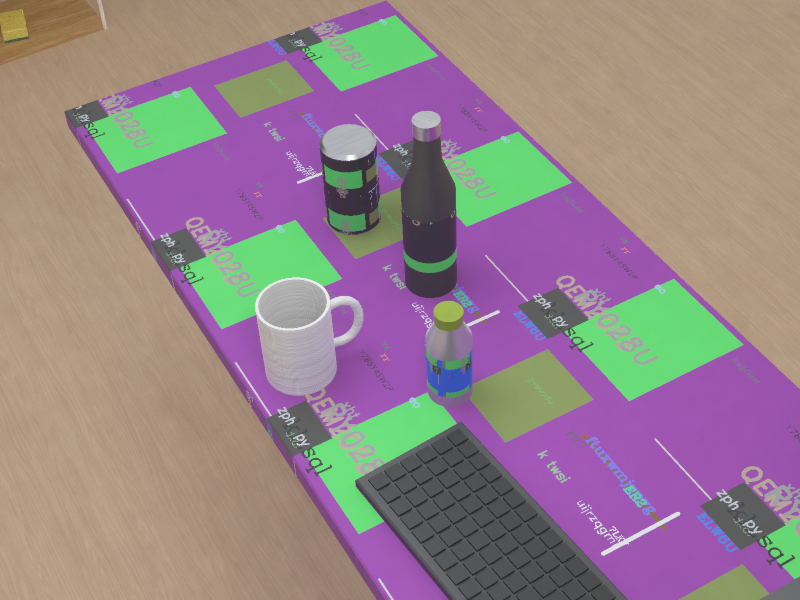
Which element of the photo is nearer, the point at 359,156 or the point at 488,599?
the point at 488,599

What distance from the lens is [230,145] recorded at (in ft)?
5.663

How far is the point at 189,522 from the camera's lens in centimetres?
219.0

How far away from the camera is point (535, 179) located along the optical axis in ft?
5.428

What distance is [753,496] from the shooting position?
1.302 m

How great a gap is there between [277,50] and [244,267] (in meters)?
0.444

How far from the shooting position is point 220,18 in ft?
10.664

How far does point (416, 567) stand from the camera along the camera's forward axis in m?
1.259

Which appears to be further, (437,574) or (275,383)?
(275,383)

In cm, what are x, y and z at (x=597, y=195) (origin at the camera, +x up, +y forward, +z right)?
(21.5, 273.1, 40.6)

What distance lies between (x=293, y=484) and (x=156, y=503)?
230 mm

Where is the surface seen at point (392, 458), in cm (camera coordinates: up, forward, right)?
(-16.2, 135.3, -0.8)

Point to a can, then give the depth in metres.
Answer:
(350,179), 1.528 metres

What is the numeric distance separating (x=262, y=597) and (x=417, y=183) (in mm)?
927

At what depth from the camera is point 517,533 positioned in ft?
4.140

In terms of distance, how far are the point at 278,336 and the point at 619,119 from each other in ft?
5.645

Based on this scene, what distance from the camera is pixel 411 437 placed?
137.1 cm

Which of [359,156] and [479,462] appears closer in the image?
[479,462]
